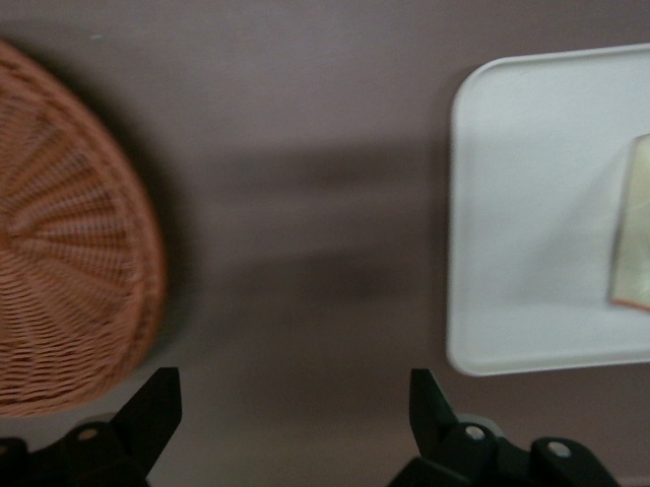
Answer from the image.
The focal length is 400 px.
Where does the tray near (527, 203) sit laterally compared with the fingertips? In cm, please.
Estimate: 17.2 cm right.
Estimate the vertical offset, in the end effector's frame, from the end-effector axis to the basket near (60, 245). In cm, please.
The gripper's vertical error to the basket near (60, 245), expressed in its own frame, is 3.1 cm up.
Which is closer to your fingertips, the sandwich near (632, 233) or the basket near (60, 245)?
The basket is nearest.
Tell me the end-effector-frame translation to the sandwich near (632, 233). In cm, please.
It's 26.3 cm right, 3.8 cm up and 16.5 cm forward in the gripper's frame.
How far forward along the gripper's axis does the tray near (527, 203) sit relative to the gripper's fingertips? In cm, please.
I'd say 16.0 cm.
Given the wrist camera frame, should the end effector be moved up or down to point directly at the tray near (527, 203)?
Up in the wrist-cam view.
